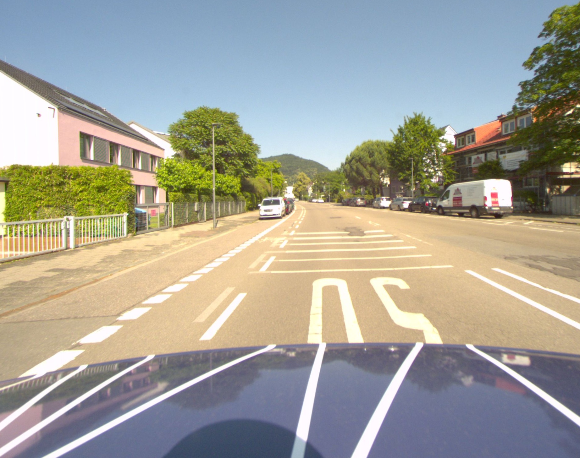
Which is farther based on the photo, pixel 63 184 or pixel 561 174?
pixel 561 174

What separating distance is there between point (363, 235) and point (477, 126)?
29470 mm

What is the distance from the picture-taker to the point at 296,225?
17818 mm

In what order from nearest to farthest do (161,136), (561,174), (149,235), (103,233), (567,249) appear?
(567,249)
(103,233)
(149,235)
(561,174)
(161,136)

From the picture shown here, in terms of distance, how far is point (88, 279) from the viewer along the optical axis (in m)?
7.27

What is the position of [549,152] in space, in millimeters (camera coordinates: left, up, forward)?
(-17846, 5225, 17243)

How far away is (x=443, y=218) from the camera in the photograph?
60.3 feet

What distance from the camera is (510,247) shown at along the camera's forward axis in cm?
811

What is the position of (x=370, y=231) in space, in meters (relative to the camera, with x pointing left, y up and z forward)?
(-3.77, -0.08, 12.89)

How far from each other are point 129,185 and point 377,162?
36806 millimetres

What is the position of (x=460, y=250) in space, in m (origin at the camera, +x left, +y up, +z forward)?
(-4.93, -0.61, 7.77)

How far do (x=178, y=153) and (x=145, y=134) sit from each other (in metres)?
4.32

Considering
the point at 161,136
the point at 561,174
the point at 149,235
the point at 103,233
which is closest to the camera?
the point at 103,233

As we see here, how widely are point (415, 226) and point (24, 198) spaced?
17.2m

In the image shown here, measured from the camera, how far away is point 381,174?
44054 mm

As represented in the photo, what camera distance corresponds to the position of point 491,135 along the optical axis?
96.8 ft

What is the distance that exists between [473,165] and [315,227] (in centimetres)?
2524

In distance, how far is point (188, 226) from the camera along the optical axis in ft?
58.8

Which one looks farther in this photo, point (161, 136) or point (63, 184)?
point (161, 136)

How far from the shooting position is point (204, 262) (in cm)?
840

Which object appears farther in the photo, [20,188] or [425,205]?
[425,205]

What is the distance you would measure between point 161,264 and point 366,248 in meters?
5.98

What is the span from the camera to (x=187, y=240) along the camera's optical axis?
13091 millimetres
